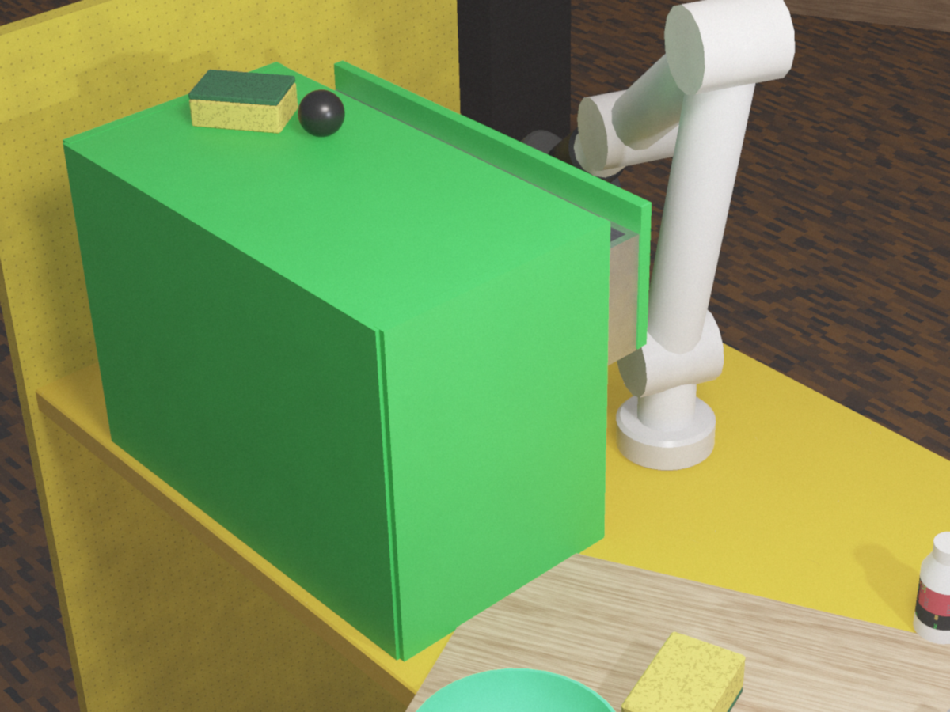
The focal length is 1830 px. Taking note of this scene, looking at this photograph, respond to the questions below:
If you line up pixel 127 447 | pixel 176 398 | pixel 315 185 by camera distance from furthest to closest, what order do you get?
pixel 127 447
pixel 176 398
pixel 315 185

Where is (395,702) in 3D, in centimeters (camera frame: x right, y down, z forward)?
(-11.2, 48.8, 256.7)

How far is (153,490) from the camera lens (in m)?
1.781

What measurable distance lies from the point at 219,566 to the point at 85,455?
0.933 feet

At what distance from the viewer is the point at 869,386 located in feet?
10.914

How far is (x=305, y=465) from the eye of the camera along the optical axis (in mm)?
1544

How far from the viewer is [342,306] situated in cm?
140.6

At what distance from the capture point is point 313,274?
144.8 centimetres

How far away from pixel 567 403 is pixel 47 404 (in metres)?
0.626

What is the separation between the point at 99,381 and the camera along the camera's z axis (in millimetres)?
1929

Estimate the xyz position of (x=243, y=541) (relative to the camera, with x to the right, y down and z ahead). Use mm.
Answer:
(-215, 172, 1695)

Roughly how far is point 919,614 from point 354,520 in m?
0.488

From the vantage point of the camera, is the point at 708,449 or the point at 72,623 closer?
the point at 708,449

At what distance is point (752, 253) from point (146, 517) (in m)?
1.935

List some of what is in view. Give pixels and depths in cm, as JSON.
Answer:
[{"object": "ball", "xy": [321, 113], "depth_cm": 162.4}]

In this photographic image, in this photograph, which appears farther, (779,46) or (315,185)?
(315,185)

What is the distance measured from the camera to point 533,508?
1594 millimetres

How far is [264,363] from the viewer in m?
1.529
